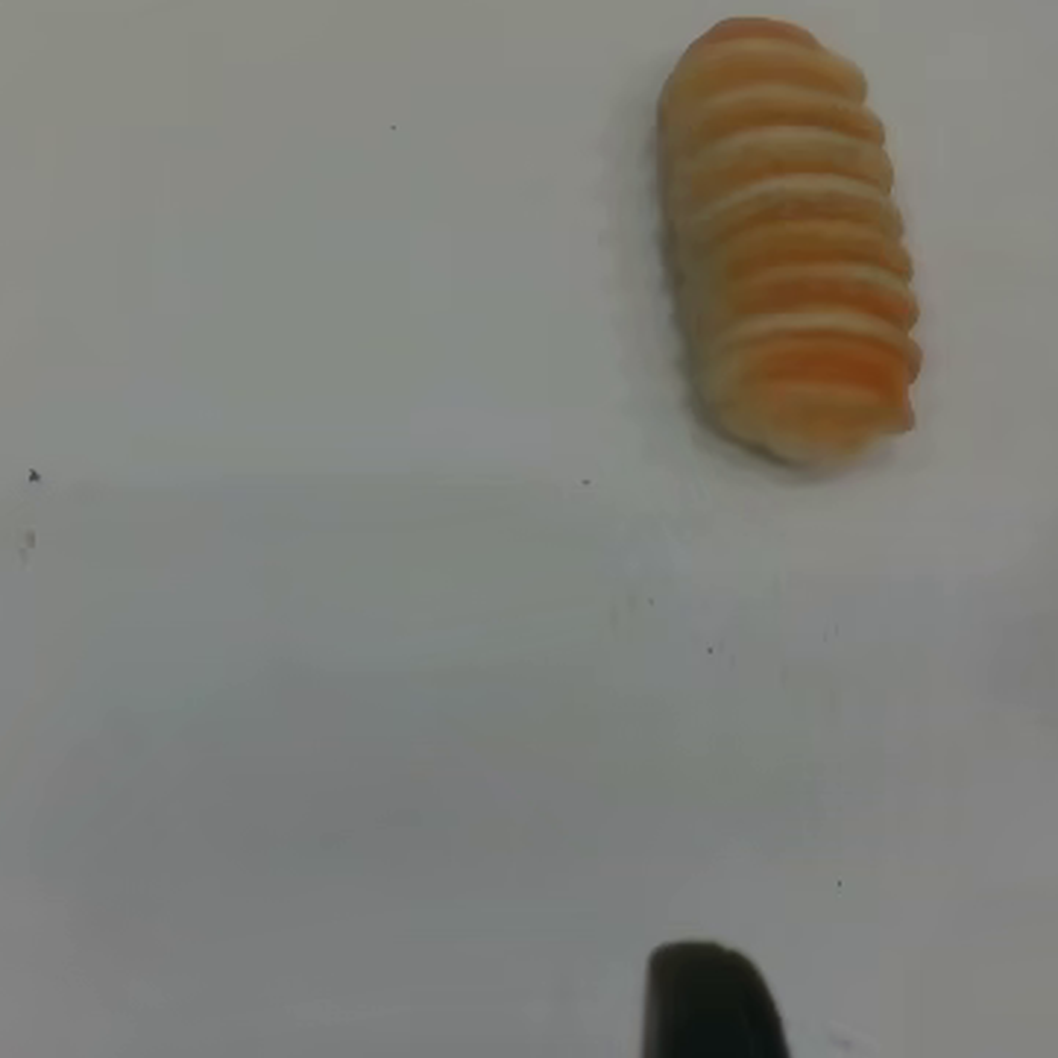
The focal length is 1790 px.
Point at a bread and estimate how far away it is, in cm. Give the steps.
Location: (792, 268)
Endpoints: (672, 261), (900, 220)
Size in pixels = √((900 - 672)² + (261 - 220)²) = 232 px
Physical size ≈ 6.4 cm
Distance from the camera = focal length × physical size / size in pixels = 1790 × 6.4 / 232 = 49.4 cm
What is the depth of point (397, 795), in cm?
45.4
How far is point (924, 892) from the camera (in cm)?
44.9
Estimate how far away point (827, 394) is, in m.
0.472
